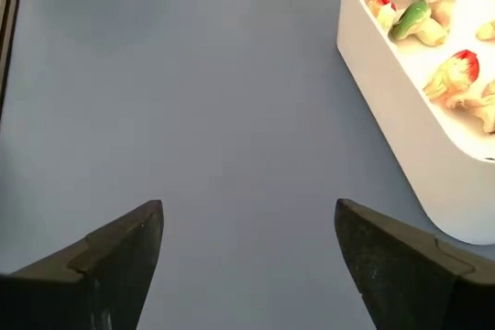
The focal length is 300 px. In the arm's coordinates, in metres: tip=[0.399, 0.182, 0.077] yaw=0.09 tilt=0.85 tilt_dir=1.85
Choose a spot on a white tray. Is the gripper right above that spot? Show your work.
White tray: at (463, 184)
Where the gripper would land: (267, 253)
Error right in the picture ≈ 0.092 m
Error up in the picture ≈ 0.019 m
Picture right, in the arm's axes = (cos(yaw), sin(yaw)) = (cos(0.09), sin(0.09)) = (0.996, 0.090)
Picture up, in the arm's axes = (-sin(yaw), cos(yaw)) = (-0.090, 0.996)
Move = error right · picture right + error up · picture up = 0.092 · (0.996, 0.090) + 0.019 · (-0.090, 0.996) = (0.090, 0.027) m
New position = tip + move = (0.399, 0.182) + (0.090, 0.027) = (0.489, 0.209) m
Distance to move = √(0.090² + 0.027²) = 0.094 m
Lined up (within 0.02 m)? 0.094 ≥ 0.02, so no
